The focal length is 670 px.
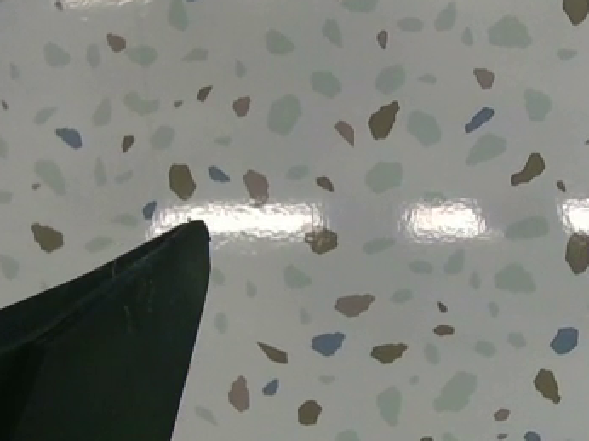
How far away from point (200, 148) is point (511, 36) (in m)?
0.164

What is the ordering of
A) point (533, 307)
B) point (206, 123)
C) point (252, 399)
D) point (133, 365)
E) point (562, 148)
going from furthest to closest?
point (252, 399)
point (206, 123)
point (533, 307)
point (562, 148)
point (133, 365)

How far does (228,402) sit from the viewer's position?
1.257ft

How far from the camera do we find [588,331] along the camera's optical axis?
0.316 m

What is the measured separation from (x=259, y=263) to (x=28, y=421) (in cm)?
27.0

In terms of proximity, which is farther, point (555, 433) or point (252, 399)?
point (252, 399)

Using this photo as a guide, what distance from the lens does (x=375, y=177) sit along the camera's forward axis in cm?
32.7

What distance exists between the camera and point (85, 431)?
102 millimetres

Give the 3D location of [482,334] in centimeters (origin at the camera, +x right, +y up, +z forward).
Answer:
(9.4, -5.7, 33.1)

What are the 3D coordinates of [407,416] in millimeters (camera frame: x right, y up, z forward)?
(60, -102, 355)

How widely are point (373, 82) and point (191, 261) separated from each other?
19.5cm

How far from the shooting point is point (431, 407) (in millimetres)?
349

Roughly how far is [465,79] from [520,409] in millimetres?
170

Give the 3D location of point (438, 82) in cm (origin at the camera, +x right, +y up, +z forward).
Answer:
(6.8, 6.5, 30.6)

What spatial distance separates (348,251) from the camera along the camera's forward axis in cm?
34.1

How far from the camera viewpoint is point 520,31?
0.950 feet

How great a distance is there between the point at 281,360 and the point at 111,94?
0.536 ft

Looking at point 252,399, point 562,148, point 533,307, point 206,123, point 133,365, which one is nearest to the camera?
point 133,365

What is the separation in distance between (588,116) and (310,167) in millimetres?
136

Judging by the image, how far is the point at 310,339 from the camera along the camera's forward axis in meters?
0.359

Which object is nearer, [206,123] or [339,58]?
[339,58]

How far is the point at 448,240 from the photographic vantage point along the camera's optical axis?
324mm

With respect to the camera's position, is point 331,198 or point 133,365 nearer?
point 133,365
